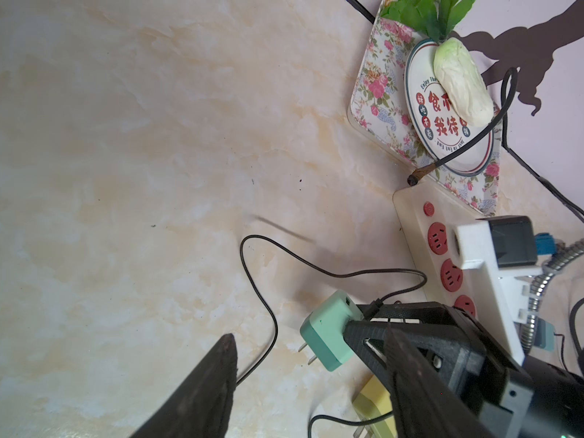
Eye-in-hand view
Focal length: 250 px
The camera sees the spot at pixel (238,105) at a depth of 24 cm.
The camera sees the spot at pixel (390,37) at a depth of 34 cm.
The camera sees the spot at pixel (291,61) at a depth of 27 cm.
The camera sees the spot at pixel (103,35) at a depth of 21 cm.
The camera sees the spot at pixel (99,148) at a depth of 20 cm.
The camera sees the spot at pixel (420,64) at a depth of 34 cm.
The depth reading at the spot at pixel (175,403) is 7 cm.
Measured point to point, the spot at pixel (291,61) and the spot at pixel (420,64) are 20 cm apart.
